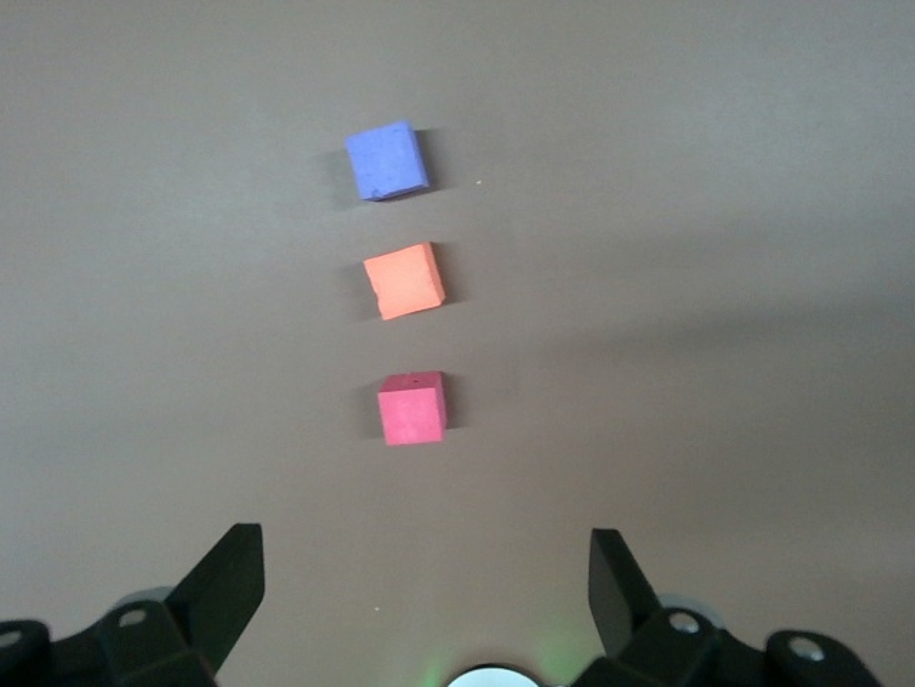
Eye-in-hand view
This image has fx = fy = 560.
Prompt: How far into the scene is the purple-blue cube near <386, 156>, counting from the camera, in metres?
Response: 0.518 metres.

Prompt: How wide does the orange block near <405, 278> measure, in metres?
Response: 0.066 metres.

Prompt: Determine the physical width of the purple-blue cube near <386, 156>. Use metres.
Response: 0.064 metres.

